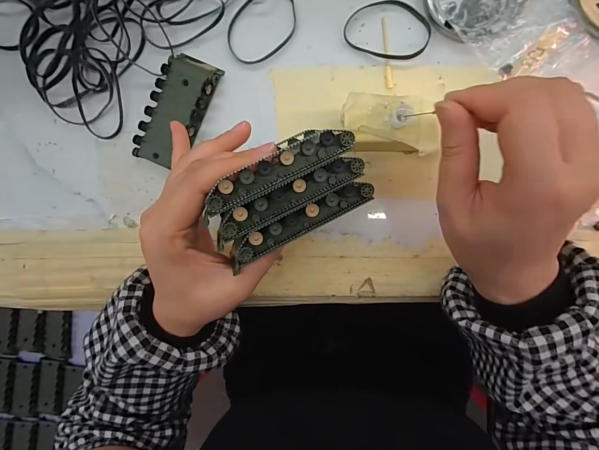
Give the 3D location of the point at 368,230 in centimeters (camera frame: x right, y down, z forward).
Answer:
(5.9, 0.5, 26.8)

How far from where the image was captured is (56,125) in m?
0.284

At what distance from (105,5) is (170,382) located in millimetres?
326

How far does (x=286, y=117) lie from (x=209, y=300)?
0.163 metres

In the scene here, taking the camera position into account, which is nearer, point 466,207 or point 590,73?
point 466,207

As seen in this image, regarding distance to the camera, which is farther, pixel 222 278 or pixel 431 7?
pixel 431 7

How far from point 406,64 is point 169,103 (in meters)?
0.202

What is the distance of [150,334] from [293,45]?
254mm

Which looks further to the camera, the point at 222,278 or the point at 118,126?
the point at 118,126

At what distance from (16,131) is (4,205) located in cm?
6.9

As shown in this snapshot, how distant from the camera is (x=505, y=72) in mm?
251

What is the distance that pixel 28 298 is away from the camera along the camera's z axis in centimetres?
29.0

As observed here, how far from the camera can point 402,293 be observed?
0.267 metres

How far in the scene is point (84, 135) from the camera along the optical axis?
0.280 metres

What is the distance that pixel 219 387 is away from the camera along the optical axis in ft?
1.636

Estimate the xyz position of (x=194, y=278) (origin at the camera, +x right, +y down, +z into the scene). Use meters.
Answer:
(-0.064, 0.033, 0.191)

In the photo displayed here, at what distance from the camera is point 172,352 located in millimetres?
216

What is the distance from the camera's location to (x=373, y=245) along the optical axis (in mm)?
268

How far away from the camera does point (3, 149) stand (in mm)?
287

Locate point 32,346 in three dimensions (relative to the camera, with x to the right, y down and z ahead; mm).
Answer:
(-449, 205, 529)

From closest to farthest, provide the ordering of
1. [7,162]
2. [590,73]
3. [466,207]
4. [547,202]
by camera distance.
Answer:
1. [547,202]
2. [466,207]
3. [590,73]
4. [7,162]

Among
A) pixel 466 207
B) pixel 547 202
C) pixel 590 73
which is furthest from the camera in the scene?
pixel 590 73
